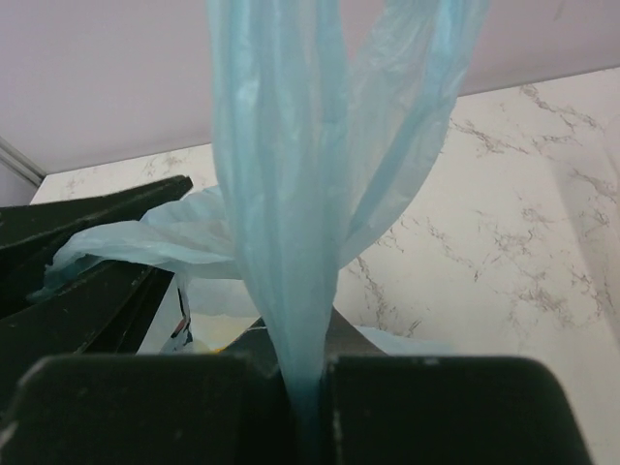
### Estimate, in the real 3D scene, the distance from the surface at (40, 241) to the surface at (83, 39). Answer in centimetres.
57.6 centimetres

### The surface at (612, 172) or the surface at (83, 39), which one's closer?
The surface at (612, 172)

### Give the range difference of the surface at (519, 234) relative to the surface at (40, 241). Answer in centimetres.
30.0 centimetres

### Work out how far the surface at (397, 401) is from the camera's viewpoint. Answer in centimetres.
3.1 centimetres

